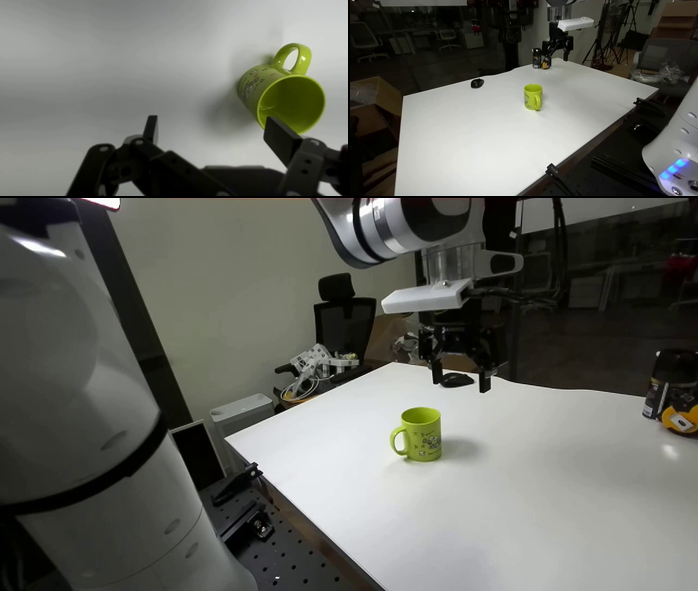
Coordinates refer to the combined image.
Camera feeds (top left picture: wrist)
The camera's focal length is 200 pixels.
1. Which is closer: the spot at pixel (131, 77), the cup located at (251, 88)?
the cup located at (251, 88)
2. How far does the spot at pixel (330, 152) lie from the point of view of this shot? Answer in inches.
approx. 4.5 in
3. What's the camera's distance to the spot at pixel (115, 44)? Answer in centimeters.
approx. 32.7 cm
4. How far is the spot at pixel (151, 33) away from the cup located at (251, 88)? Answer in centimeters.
approx. 17.6 cm
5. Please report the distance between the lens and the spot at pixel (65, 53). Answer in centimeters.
approx. 33.5 cm
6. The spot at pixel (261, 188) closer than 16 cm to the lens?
yes
